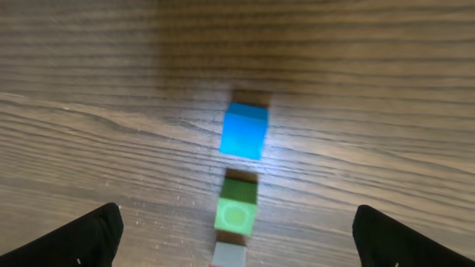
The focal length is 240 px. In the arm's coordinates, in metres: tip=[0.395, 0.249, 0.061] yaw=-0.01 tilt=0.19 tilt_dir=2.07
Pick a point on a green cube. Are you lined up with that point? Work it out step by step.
Green cube: at (236, 211)
Going straight down, the gripper lands at: (246, 159)
Error right in the image ≈ -0.006 m
Error up in the image ≈ -0.039 m
Image right, in the arm's axes = (cos(yaw), sin(yaw)) = (cos(-0.01), sin(-0.01)) = (1.000, -0.010)
Image up, in the arm's axes = (-sin(yaw), cos(yaw)) = (0.010, 1.000)
Move = error right × image right + error up × image up = -0.006 × (1.000, -0.010) + (-0.039) × (0.010, 1.000) = (-0.006, -0.039) m
New position = tip + move = (0.395, 0.249) + (-0.006, -0.039) = (0.389, 0.210) m
Length of the move = √((-0.006)² + (-0.039)²) = 0.039 m
Lined up (within 0.02 m)? 0.039 ≥ 0.02, so no
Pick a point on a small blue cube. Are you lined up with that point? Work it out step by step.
Small blue cube: at (245, 125)
Going straight down, the gripper lands at: (246, 159)
Error right in the image ≈ -0.001 m
Error up in the image ≈ 0.020 m
Image right, in the arm's axes = (cos(yaw), sin(yaw)) = (cos(-0.01), sin(-0.01)) = (1.000, -0.010)
Image up, in the arm's axes = (-sin(yaw), cos(yaw)) = (0.010, 1.000)
Move = error right × image right + error up × image up = -0.001 × (1.000, -0.010) + 0.020 × (0.010, 1.000) = (-0.001, 0.020) m
New position = tip + move = (0.395, 0.249) + (-0.001, 0.020) = (0.394, 0.269) m
Length of the move = √((-0.001)² + 0.020²) = 0.02002 m
Lined up (within 0.02 m)? 0.02002 ≥ 0.02, so no
